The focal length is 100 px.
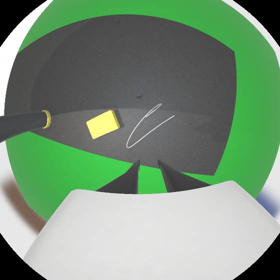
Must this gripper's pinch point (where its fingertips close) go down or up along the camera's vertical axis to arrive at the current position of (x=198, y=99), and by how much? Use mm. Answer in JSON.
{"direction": "up", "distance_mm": 179}

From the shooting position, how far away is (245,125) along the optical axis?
3.544 feet

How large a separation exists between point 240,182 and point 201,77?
242.4cm

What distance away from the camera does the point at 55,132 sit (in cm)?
37.6

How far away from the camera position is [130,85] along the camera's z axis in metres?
0.328

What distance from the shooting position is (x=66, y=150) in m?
1.264

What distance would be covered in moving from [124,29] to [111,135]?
472 mm

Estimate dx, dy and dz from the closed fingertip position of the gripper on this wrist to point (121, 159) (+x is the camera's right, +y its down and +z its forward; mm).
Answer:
(-83, 47, 265)

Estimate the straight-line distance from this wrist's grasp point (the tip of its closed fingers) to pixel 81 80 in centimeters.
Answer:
40.9

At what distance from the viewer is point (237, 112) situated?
1.048m

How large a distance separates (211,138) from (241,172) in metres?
2.022

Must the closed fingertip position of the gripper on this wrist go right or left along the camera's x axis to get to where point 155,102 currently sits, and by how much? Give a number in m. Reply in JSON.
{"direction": "right", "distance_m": 0.043}

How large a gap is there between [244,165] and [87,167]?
275.8 centimetres

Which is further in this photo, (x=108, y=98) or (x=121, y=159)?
(x=121, y=159)

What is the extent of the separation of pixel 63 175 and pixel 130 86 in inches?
71.66

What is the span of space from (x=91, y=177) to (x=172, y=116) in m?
1.440

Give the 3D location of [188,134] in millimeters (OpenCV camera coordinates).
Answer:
(181, -20, 362)

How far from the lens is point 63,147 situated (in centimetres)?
125.4

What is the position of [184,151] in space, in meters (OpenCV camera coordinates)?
(0.174, 0.046, 0.378)

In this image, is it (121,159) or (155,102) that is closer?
(155,102)

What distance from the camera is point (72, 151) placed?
49.72 inches

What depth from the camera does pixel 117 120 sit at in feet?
1.131

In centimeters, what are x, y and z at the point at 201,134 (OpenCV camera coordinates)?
(23.9, -2.2, 36.0)

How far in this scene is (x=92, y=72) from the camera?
316 mm
